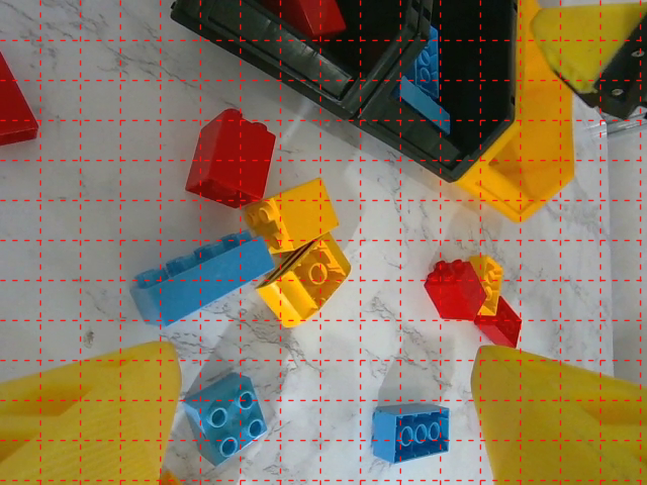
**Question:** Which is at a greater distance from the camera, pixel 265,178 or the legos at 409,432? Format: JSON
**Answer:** {"value": "legos at 409,432"}

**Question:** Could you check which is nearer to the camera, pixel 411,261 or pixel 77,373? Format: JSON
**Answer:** {"value": "pixel 77,373"}

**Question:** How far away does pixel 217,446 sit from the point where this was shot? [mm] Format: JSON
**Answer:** {"value_mm": 190}

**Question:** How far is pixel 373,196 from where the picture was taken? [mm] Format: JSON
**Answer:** {"value_mm": 310}

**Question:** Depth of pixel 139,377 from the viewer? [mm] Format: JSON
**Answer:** {"value_mm": 77}

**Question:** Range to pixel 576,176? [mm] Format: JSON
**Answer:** {"value_mm": 605}

